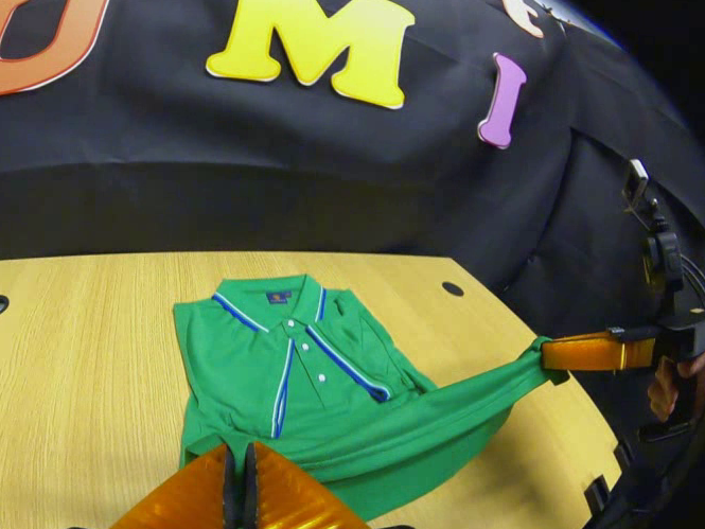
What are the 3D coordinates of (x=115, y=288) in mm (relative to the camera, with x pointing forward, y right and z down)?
(377, -320, 29)

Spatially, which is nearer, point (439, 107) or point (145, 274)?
point (145, 274)

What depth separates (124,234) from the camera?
0.440 metres

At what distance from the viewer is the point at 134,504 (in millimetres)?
151

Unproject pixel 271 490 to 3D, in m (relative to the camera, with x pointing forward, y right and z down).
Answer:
(0.089, -0.022, 0.087)

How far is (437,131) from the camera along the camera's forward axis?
0.614 metres

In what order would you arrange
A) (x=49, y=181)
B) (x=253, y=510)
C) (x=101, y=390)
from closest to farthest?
(x=253, y=510)
(x=101, y=390)
(x=49, y=181)

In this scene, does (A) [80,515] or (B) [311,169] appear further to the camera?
(B) [311,169]

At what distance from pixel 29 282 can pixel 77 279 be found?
0.264 ft

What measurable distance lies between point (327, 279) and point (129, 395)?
0.382 m

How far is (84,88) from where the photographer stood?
0.296m

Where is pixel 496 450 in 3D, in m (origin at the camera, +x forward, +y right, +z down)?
(0.330, 0.198, 0.234)

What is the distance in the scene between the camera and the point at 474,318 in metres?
0.620

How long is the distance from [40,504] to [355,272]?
59.5cm

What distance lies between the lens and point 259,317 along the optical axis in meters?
0.413

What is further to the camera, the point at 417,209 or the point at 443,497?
the point at 417,209

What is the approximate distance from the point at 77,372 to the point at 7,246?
12.76 inches

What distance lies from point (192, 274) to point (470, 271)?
0.730 meters

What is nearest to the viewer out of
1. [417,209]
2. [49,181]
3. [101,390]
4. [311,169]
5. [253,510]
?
[253,510]

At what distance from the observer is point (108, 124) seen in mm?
344

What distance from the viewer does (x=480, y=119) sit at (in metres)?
0.626

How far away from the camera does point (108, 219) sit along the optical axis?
1.356ft

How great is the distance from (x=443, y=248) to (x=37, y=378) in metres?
0.827
